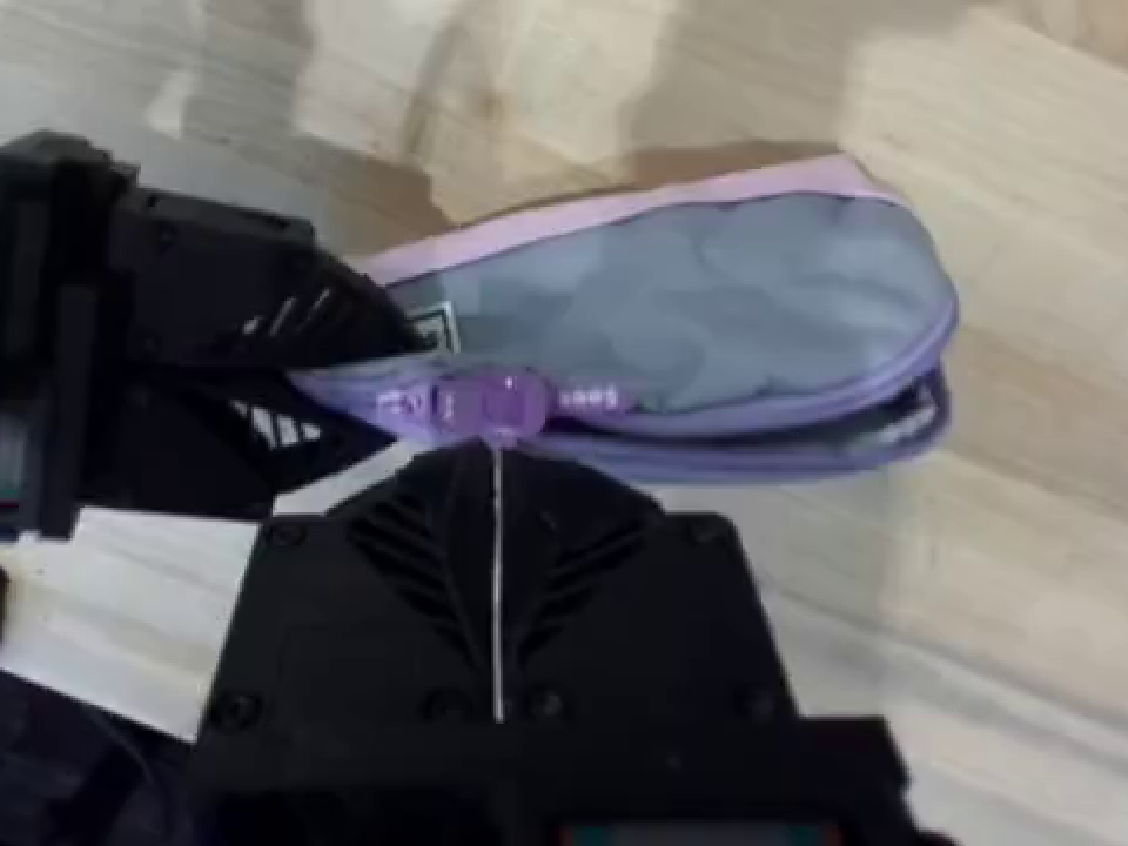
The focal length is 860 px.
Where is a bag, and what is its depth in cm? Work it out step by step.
Location: (692, 330)
Opposite edges: (327, 404), (954, 294)
Size in the image = √((954 − 327)² + (404 − 294)²) = 637 px
True size ≈ 18.0 cm
Distance = focal length × true size ÷ size in the image = 860 × 18.0 ÷ 637 = 24.3 cm
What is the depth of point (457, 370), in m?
0.243
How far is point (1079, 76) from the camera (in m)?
0.272
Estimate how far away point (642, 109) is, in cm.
29.4
